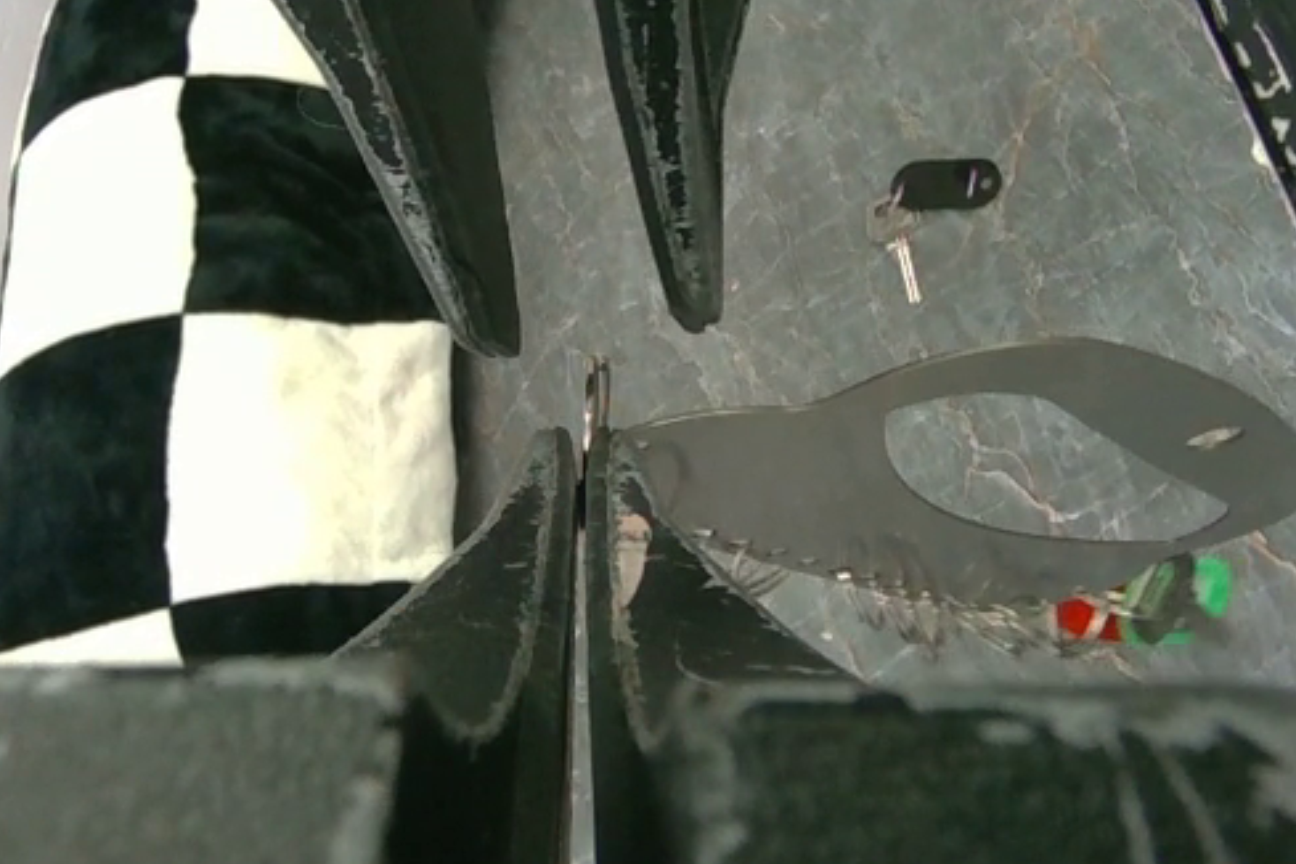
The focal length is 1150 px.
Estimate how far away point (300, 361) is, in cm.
58.6
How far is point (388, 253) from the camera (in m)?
0.628
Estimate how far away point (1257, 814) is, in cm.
3.1
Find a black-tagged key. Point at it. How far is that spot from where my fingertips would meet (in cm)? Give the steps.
Where the fingertips would meet: pixel (583, 457), depth ≈ 14.9 cm
Black-tagged key: pixel (934, 184), depth ≈ 48.7 cm
Ahead = object depth - fingertip depth = 48.7 - 14.9 = 33.8 cm
Right of the fingertips ≈ 14.5 cm
Down from the fingertips ≈ -7.4 cm
Total distance = √(ahead² + right² + down²) = √(33.8² + 14.5² + (-7.4)²) = 37.5 cm
